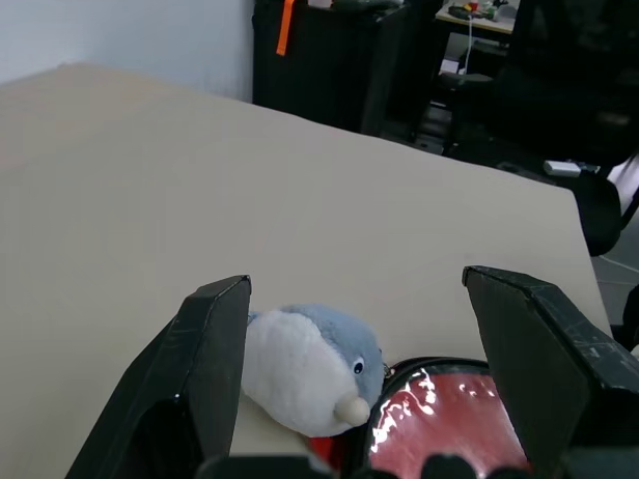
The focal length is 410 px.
Is the point at (163, 335) nearer to the point the photo was taken from than the point at (428, 416)? Write 1 for yes and 0 for no.
1
Let me know the depth of the point at (517, 292). Measure in cm.
8.1 cm
camera to the point at (351, 43) longer than camera to the point at (441, 372)? Write 1 for yes and 0 for no.
1
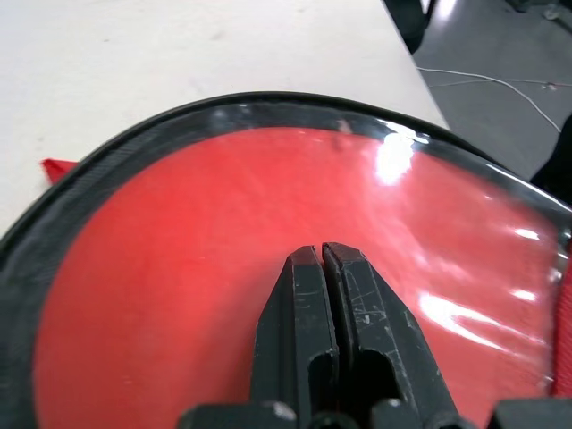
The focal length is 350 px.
Is the point at (374, 167) nearer to the point the photo was taken from than the point at (419, 248)? Write 1 for yes and 0 for no.
0
Let me know the depth of the point at (495, 311). Measure in cm.
11.5 cm
camera to the point at (364, 239) longer than camera to the point at (11, 380)? Write 1 for yes and 0 for no.
1
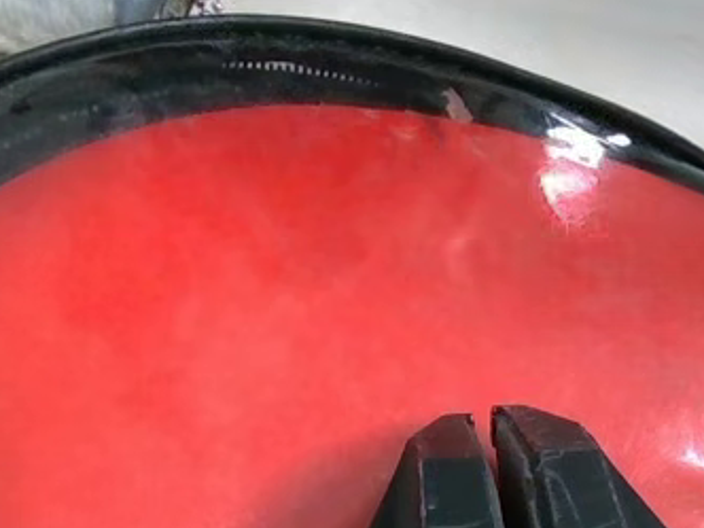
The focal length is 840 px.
Is the point at (285, 126) nearer to the point the photo was taken from than the point at (113, 280)? Write 1 for yes and 0 for no.
0
Let me know the depth of the point at (28, 83). Measure in cm.
13.6 cm
camera to the point at (225, 520) longer than camera to the point at (253, 189)? Write 1 for yes and 0 for no.
0
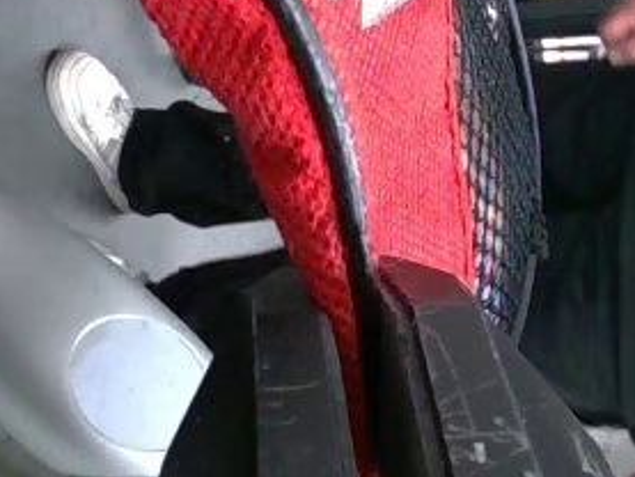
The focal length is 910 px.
Is the point at (626, 184) nearer to the point the photo was taken from than the point at (14, 115)? Write 1 for yes and 0 for no.
1
Let me know the depth of the point at (438, 322). Measure in cm.
7.9 cm
camera to the point at (198, 21) longer than camera to the point at (74, 358)? Write 1 for yes and 0 for no.
0
